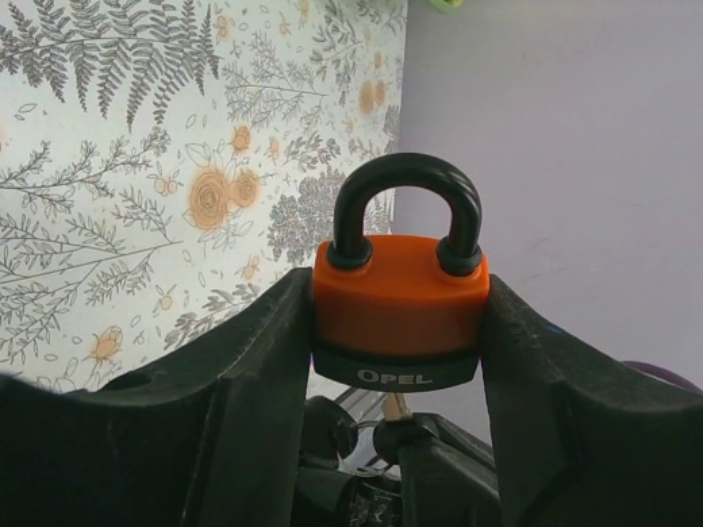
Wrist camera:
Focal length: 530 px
Query: Please give distance of the orange padlock located at (399,297) from the black shackle located at (399,169). Roughly is fine.
Result: 3cm.
Query: Do you know how wide the orange padlock is? Roughly is fine.
Result: 4cm.
Query: So how far away from us is the black shackle in this picture? Roughly is fine.
Result: 11cm.
